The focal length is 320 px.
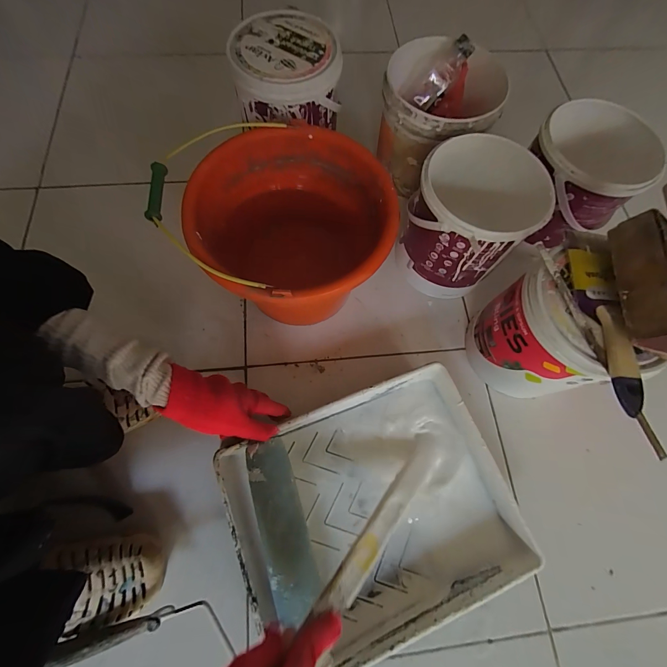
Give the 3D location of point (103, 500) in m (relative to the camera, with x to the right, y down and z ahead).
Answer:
(-0.314, 0.228, 0.432)

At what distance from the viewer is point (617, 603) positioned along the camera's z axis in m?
0.436

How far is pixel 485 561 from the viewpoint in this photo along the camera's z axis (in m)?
0.416

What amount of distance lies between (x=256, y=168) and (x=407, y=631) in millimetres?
638

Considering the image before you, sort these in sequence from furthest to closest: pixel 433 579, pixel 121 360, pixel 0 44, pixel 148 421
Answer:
1. pixel 0 44
2. pixel 148 421
3. pixel 433 579
4. pixel 121 360

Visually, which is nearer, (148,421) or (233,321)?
(148,421)

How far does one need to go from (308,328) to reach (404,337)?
0.168 metres

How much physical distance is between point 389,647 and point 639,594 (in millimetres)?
365

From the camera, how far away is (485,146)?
48.0 cm

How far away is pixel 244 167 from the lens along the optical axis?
1.544ft

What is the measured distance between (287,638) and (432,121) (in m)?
0.660

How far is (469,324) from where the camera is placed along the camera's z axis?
0.569m

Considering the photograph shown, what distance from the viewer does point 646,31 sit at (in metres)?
0.941

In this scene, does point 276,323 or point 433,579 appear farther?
point 276,323

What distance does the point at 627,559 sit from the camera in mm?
451

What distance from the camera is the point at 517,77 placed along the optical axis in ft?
2.897

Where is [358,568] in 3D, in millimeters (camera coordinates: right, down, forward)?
(26, 253, 340)

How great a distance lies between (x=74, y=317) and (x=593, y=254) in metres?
0.588

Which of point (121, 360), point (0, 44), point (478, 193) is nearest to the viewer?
point (121, 360)

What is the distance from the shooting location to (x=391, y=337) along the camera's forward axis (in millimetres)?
557

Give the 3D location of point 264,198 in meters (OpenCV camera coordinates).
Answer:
(-0.112, -0.221, 0.516)

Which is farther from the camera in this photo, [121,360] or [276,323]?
[276,323]

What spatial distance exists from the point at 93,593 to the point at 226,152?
583 millimetres
